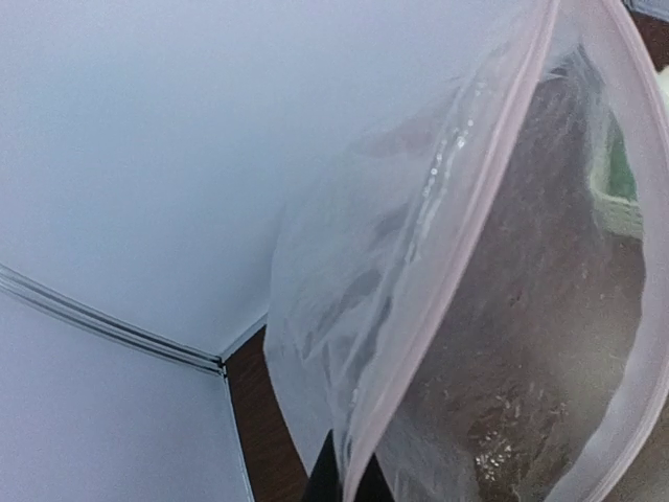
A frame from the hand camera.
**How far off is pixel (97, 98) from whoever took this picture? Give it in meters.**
Approximately 0.338 meters.

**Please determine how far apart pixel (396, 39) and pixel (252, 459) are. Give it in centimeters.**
Approximately 69.0 centimeters.

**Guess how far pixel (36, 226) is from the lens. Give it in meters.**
Approximately 0.399 meters.

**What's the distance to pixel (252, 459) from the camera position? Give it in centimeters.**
Approximately 51.9 centimeters.

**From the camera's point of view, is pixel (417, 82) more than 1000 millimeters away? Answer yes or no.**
No.

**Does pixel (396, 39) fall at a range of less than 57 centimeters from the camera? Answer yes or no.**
Yes.

